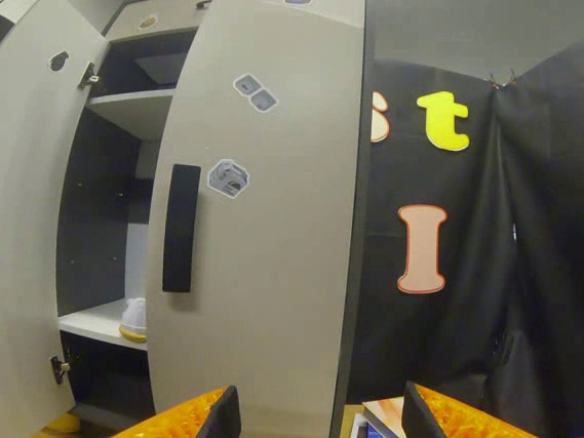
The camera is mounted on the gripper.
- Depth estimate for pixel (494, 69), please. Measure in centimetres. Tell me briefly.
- Roughly 109.4 cm from the viewpoint.
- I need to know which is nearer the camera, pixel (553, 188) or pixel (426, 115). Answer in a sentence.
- Pixel (553, 188) is closer to the camera.
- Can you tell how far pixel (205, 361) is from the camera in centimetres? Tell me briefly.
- 36.9 cm, roughly.
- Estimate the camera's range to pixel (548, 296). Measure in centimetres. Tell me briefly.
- Depth: 70.2 cm.
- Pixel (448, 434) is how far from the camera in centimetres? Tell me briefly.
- About 8.4 cm from the camera.
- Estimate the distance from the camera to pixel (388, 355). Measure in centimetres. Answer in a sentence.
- Pixel (388, 355) sits about 90.0 cm away.
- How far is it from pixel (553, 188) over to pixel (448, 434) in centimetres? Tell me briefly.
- Approximately 97.3 cm.
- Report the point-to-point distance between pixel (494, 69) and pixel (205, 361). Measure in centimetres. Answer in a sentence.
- I'd say 155.4 cm.
